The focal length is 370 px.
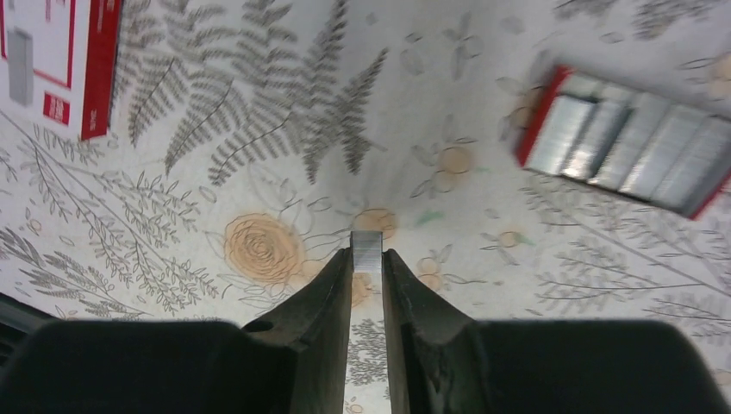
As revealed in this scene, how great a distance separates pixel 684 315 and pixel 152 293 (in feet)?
0.861

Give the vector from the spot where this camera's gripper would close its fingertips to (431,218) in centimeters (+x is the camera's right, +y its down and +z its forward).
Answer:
(2.8, -1.5, 1.2)

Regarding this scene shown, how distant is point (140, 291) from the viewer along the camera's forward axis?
202 mm

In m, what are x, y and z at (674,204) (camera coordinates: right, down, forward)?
(0.115, -0.002, 0.139)

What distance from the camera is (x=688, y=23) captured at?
0.119m

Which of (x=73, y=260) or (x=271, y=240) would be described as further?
(x=73, y=260)

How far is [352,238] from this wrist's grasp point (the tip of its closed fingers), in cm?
1.0

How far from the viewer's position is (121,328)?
1.33 inches

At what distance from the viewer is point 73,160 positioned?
170mm

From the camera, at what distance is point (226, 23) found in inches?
5.36

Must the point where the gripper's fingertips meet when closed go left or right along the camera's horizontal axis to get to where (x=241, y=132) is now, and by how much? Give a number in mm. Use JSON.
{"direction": "left", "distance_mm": 52}

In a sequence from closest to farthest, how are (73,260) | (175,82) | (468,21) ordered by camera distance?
(468,21) < (175,82) < (73,260)

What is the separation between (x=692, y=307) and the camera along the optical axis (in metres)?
0.164

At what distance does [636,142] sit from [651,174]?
1.4 centimetres

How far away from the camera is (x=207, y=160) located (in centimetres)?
16.2

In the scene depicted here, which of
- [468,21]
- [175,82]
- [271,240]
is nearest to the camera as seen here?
[468,21]

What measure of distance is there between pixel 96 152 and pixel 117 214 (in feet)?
0.103

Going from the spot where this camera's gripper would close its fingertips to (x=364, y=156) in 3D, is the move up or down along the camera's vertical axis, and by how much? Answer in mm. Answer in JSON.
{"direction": "up", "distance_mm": 41}

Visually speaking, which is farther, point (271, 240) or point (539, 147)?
point (271, 240)

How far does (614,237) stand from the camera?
154 mm

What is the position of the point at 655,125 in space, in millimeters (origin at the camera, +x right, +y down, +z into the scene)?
(100, -30, 128)

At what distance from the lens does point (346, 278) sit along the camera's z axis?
12.9cm

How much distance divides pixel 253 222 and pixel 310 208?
29 mm

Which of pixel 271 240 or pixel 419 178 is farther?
pixel 271 240

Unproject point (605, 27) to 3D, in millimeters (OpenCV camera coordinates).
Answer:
(78, -61, 122)

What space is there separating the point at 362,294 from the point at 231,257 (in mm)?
67

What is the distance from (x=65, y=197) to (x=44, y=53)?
76 millimetres
